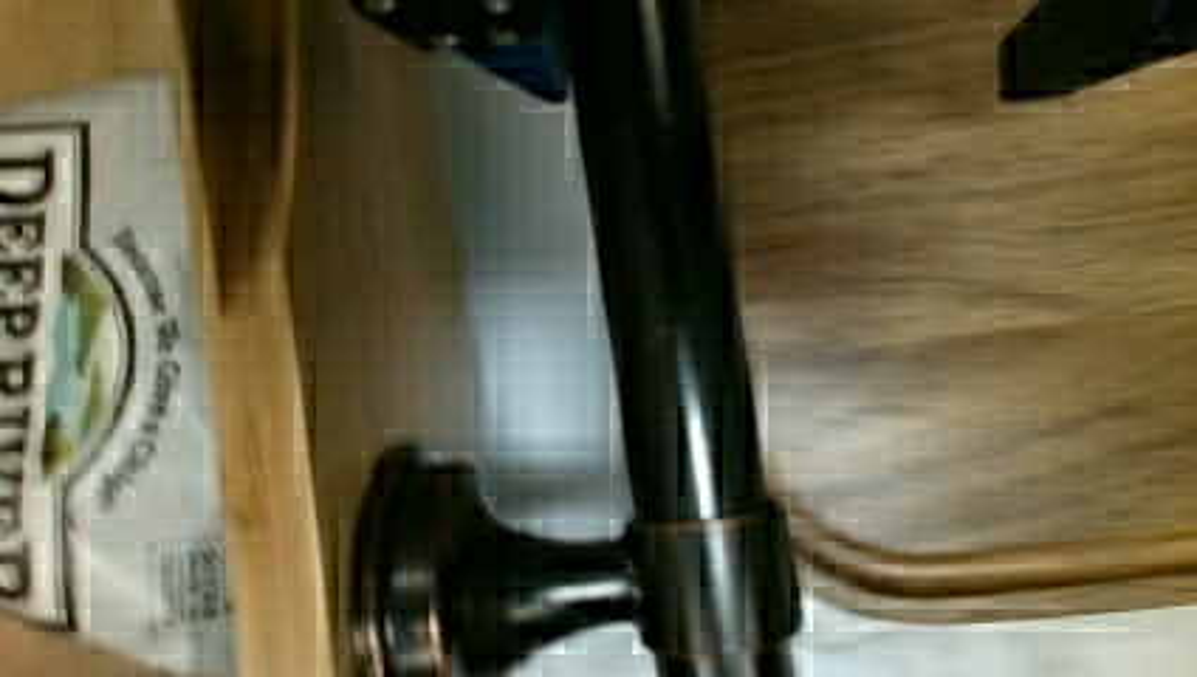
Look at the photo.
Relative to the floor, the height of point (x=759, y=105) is 0 mm.
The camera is 205 mm above the floor.
